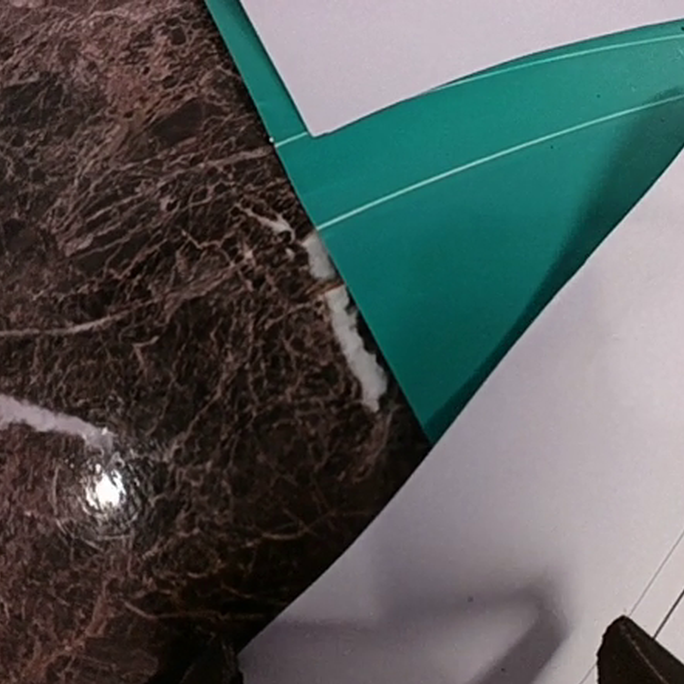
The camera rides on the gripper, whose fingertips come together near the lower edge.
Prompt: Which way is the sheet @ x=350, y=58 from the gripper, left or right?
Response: left

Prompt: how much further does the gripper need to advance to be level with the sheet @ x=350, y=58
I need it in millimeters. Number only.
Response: 64

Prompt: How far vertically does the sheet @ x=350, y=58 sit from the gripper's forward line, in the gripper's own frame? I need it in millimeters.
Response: 110 up

